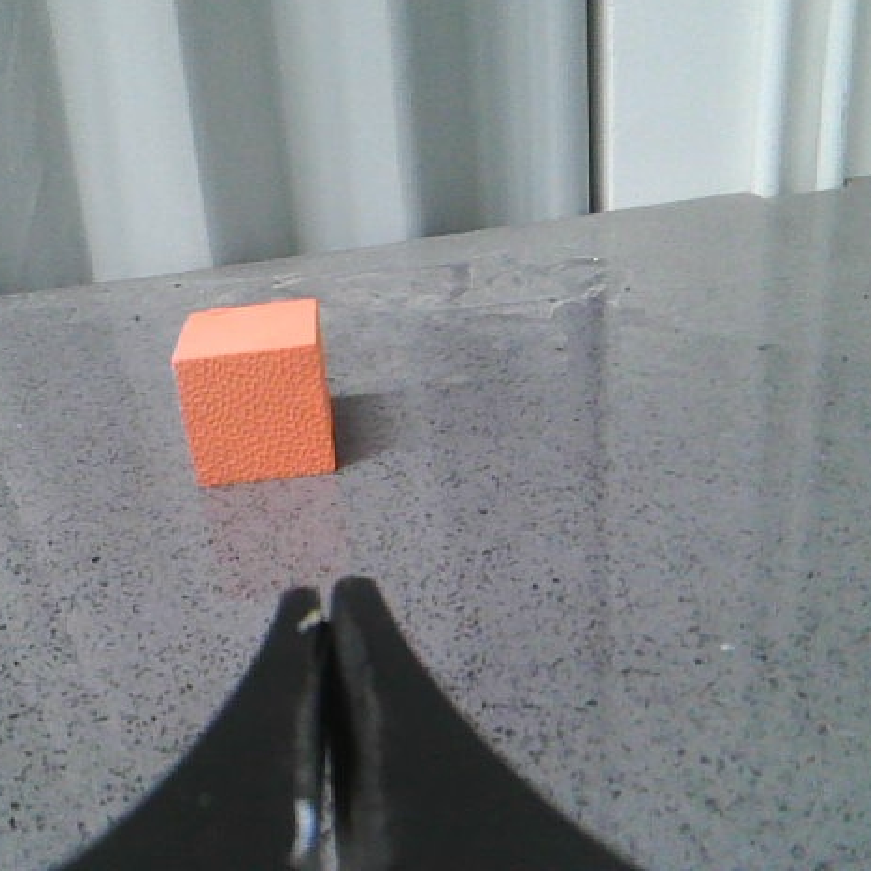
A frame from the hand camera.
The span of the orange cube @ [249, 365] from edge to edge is 58 mm.
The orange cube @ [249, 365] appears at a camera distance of 358 mm.
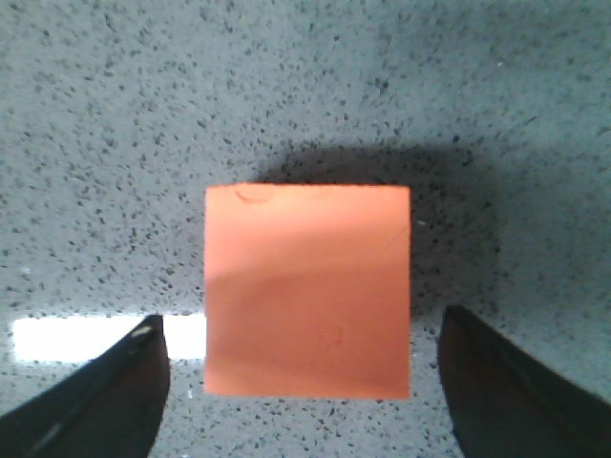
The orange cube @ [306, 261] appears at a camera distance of 119 mm.
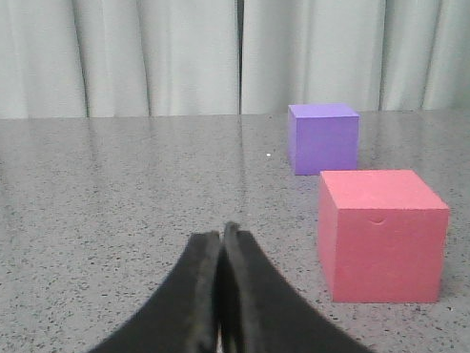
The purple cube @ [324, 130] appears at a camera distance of 453 mm.
